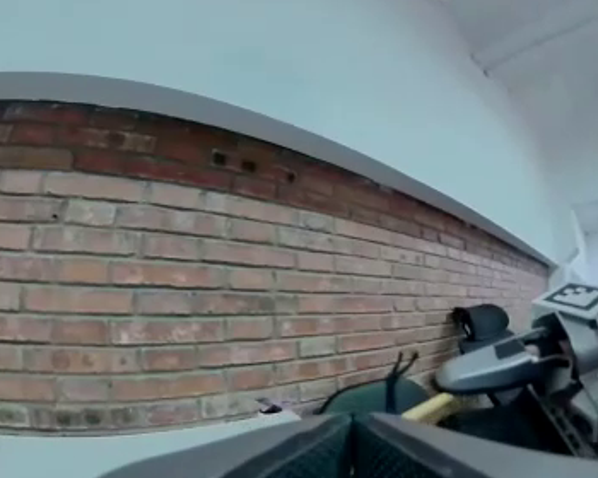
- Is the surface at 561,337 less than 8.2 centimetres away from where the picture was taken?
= no
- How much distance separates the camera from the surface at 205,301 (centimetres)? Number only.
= 54.1
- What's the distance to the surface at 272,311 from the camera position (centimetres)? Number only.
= 60.0
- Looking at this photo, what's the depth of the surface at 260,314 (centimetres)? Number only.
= 58.6
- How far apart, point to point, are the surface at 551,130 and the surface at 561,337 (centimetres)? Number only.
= 339.4
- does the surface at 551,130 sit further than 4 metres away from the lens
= no
